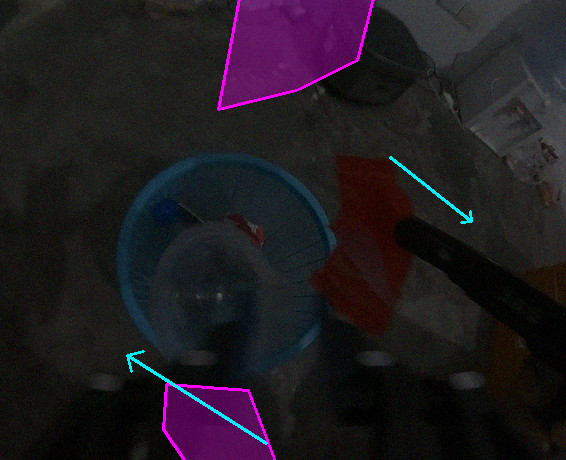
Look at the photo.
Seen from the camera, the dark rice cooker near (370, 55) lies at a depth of 21.5 inches.
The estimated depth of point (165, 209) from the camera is 13.0 inches.
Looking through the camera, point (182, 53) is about 23.9 inches away.
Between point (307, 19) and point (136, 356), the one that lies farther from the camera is point (307, 19).
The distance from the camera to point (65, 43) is 20.2 inches.
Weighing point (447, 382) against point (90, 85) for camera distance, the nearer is point (447, 382).
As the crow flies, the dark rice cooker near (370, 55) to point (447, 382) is 25.5 inches.
